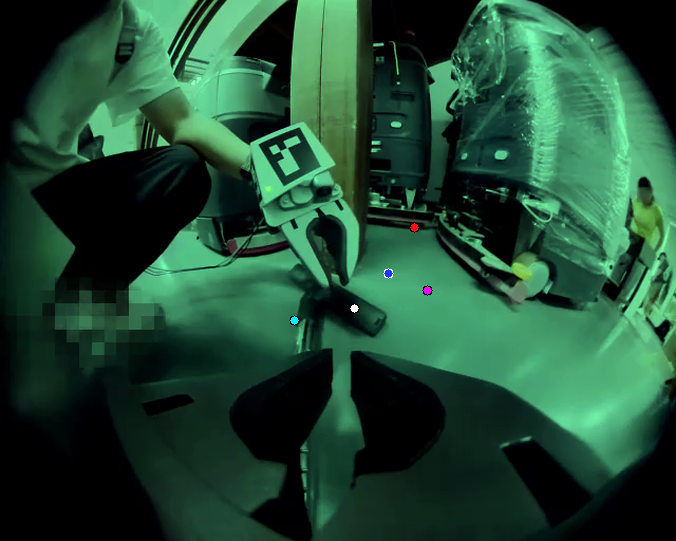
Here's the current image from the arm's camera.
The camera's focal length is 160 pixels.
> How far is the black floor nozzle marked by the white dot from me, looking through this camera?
0.285 m
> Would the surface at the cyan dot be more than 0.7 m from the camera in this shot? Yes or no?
no
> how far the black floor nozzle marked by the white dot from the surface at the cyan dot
0.122 m
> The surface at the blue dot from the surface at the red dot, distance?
0.590 m
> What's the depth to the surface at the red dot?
0.883 m
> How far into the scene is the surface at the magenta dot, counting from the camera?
0.386 m
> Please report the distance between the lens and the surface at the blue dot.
0.453 m
